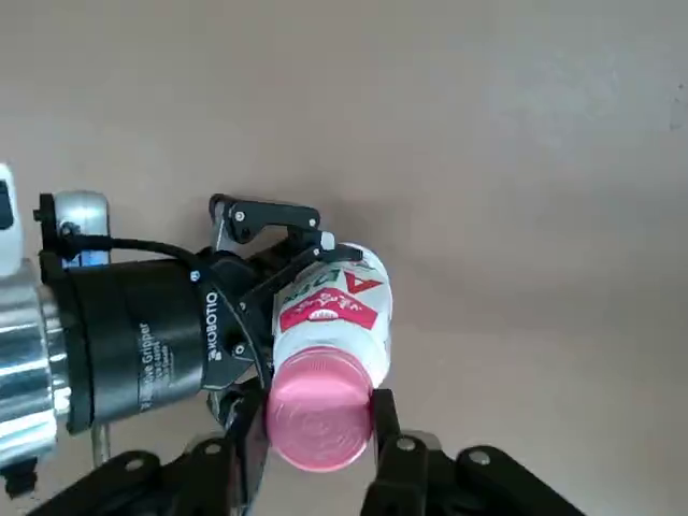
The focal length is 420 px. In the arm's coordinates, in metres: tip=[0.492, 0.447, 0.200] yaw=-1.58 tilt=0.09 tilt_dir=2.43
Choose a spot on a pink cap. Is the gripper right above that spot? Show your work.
Pink cap: pixel (319, 423)
Going straight down, the gripper lands at: (322, 405)
Gap right in the image ≈ 0.000 m
Gap up in the image ≈ -0.002 m
Image right, in the arm's axes = (cos(yaw), sin(yaw)) = (cos(-1.58), sin(-1.58)) = (-0.009, -1.000)
Image up, in the arm's axes = (-sin(yaw), cos(yaw)) = (1.000, -0.009)
Move = gap right × image right + gap up × image up = 0.000 × (-0.009, -1.000) + (-0.002) × (1.000, -0.009) = (-0.002, 0.000) m
New position = tip + move = (0.492, 0.447) + (-0.002, 0.000) = (0.490, 0.447) m
Length of the move = √((-0.002)² + 0.000²) = 0.002 m
Lined up (within 0.02 m)? 0.002 < 0.02, so yes
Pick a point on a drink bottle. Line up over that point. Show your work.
Drink bottle: pixel (334, 302)
Going straight down, the gripper lands at: (322, 405)
Gap right in the image ≈ 0.001 m
Gap up in the image ≈ 0.026 m
Image right, in the arm's axes = (cos(yaw), sin(yaw)) = (cos(-1.58), sin(-1.58)) = (-0.009, -1.000)
Image up, in the arm's axes = (-sin(yaw), cos(yaw)) = (1.000, -0.009)
Move = gap right × image right + gap up × image up = 0.001 × (-0.009, -1.000) + 0.026 × (1.000, -0.009) = (0.026, -0.001) m
New position = tip + move = (0.492, 0.447) + (0.026, -0.001) = (0.518, 0.446) m
Length of the move = √(0.026² + (-0.001)²) = 0.026 m
Lined up before moving (within 0.02 m)? 0.026 ≥ 0.02, so no
